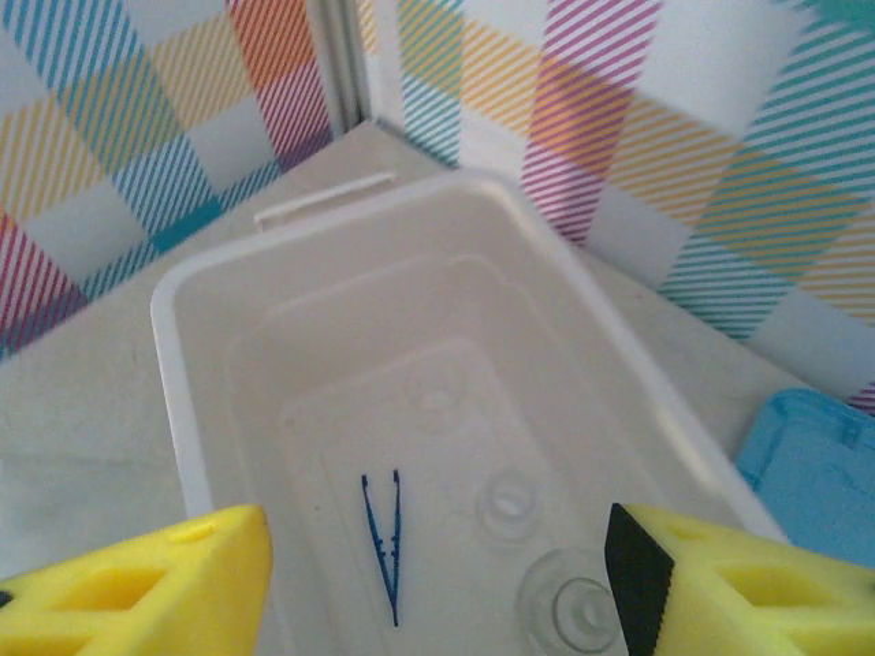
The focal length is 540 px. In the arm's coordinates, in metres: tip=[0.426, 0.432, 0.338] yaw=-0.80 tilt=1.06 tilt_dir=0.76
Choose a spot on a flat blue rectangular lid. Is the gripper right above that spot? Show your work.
Flat blue rectangular lid: pixel (818, 465)
Spot straight below the gripper: (433, 655)
Error right in the picture ≈ 0.297 m
Error up in the picture ≈ 0.122 m
Picture right, in the arm's axes = (cos(yaw), sin(yaw)) = (cos(-0.80), sin(-0.80)) = (0.697, -0.717)
Picture up, in the arm's axes = (-sin(yaw), cos(yaw)) = (0.717, 0.697)
Move = error right × picture right + error up × picture up = 0.297 × (0.697, -0.717) + 0.122 × (0.717, 0.697) = (0.294, -0.128) m
Target = tip + move = (0.426, 0.432) + (0.294, -0.128) = (0.720, 0.304) m
Length of the move = √(0.294² + (-0.128)²) = 0.321 m
Lined up (within 0.02 m)? 0.321 ≥ 0.02, so no
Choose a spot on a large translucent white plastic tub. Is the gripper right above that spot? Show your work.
Large translucent white plastic tub: pixel (175, 397)
Spot straight below the gripper: (433, 655)
Error right in the picture ≈ -0.133 m
Error up in the picture ≈ 0.104 m
Picture right, in the arm's axes = (cos(yaw), sin(yaw)) = (cos(-0.80), sin(-0.80)) = (0.697, -0.717)
Picture up, in the arm's axes = (-sin(yaw), cos(yaw)) = (0.717, 0.697)
Move = error right × picture right + error up × picture up = -0.133 × (0.697, -0.717) + 0.104 × (0.717, 0.697) = (-0.018, 0.168) m
Target = tip + move = (0.426, 0.432) + (-0.018, 0.168) = (0.408, 0.600) m
Length of the move = √((-0.018)² + 0.168²) = 0.169 m
Lined up (within 0.02 m)? 0.169 ≥ 0.02, so no
